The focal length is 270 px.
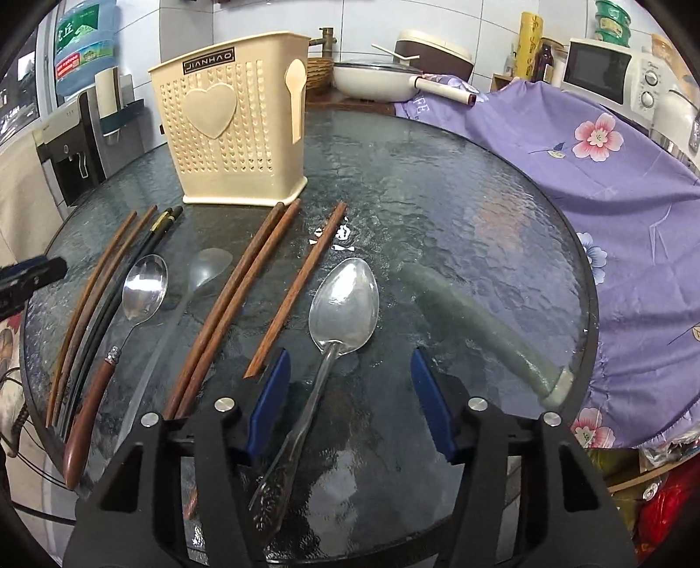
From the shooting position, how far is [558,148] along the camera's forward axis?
1.601 ft

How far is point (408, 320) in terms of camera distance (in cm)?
16.1

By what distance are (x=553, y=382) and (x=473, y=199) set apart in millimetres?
216

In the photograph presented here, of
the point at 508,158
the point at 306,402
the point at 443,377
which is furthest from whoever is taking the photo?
the point at 508,158

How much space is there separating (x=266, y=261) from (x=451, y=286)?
0.441 feet

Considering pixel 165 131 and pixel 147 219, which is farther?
pixel 147 219

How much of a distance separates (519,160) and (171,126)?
0.672m

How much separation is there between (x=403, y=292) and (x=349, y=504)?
13.1 centimetres

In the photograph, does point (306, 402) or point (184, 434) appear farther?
point (306, 402)

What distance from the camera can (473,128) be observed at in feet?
1.904

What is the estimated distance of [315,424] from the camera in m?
0.116

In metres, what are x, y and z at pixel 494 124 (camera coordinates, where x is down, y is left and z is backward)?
(-0.425, -0.387, -0.553)

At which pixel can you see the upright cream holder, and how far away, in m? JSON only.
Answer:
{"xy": [236, 126], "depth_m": 0.183}

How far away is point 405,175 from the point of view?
305 millimetres

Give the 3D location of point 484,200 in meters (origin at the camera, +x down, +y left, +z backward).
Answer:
(-0.097, -0.158, -0.277)

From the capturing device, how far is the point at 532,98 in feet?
1.939

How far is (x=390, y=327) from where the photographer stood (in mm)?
157

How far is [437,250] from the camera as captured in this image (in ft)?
0.684
